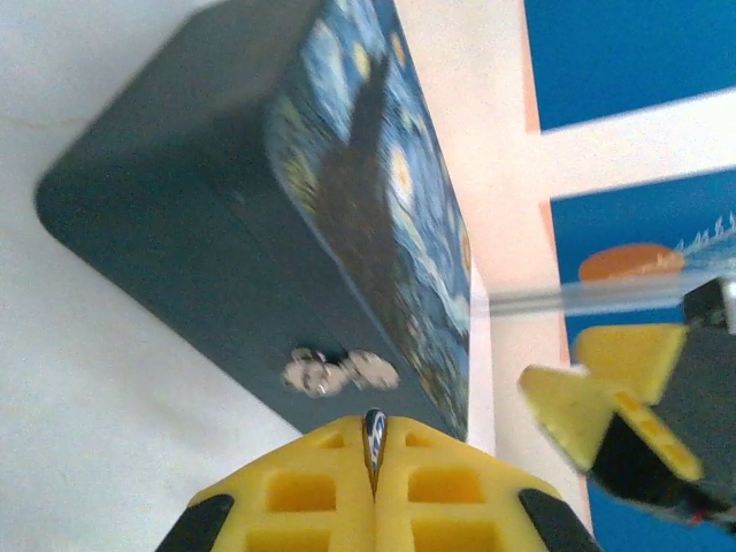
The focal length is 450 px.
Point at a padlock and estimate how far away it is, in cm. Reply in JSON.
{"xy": [339, 370], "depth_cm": 14.5}
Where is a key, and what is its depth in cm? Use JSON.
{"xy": [374, 435], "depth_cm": 8.1}
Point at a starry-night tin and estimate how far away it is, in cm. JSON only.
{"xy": [197, 220], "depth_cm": 10.2}
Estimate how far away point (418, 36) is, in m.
0.429
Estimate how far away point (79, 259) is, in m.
0.125
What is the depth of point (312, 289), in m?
0.115
